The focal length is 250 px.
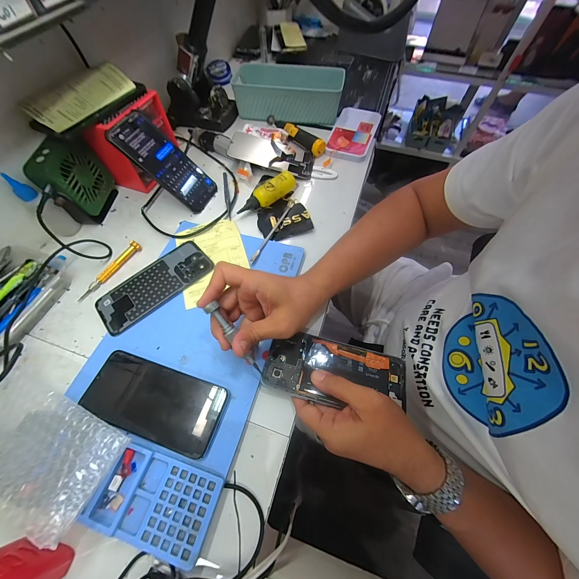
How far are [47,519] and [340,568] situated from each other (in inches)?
12.34

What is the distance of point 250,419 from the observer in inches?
11.58

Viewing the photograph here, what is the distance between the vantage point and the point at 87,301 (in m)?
0.369

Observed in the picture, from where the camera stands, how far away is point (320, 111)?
550 millimetres

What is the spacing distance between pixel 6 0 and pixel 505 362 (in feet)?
1.960

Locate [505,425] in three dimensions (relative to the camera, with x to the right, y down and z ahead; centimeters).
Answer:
(20.1, 12.6, 23.1)

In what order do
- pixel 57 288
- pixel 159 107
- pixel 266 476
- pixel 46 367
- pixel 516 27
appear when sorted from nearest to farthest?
pixel 266 476
pixel 46 367
pixel 57 288
pixel 159 107
pixel 516 27

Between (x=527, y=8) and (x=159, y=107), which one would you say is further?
(x=527, y=8)

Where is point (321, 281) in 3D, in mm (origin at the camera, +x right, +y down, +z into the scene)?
(40, -10, 309)

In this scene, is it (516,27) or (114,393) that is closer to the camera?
(114,393)

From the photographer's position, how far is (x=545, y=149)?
0.226 meters

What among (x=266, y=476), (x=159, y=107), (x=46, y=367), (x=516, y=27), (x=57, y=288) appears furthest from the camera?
(x=516, y=27)

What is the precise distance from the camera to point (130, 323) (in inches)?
13.46

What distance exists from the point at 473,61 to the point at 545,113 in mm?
1464

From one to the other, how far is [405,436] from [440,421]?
0.456 feet

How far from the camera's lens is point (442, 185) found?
0.340 m

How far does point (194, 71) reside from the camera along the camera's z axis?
0.510 metres

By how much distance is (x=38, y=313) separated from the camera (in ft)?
1.153

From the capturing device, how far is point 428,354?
1.131ft

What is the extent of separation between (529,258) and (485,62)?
1486 mm

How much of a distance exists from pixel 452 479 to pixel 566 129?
327mm

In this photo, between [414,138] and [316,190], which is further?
[414,138]

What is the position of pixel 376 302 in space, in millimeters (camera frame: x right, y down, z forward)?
(199, 29, 567)
